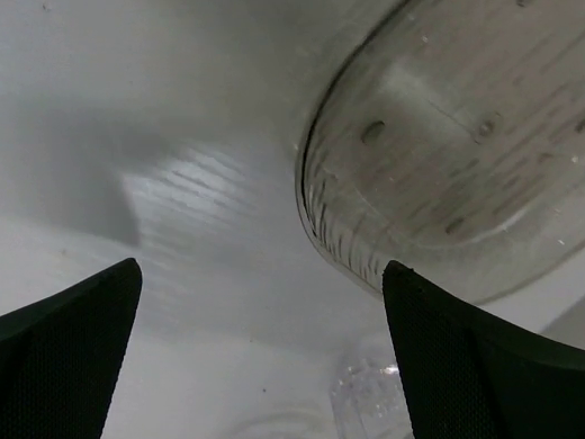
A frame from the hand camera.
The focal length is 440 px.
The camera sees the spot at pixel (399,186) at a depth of 169 millimeters.
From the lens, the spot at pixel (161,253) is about 161 millimeters away.
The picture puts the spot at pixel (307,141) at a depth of 148 millimeters.
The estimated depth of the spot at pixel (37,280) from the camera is 154 millimeters.
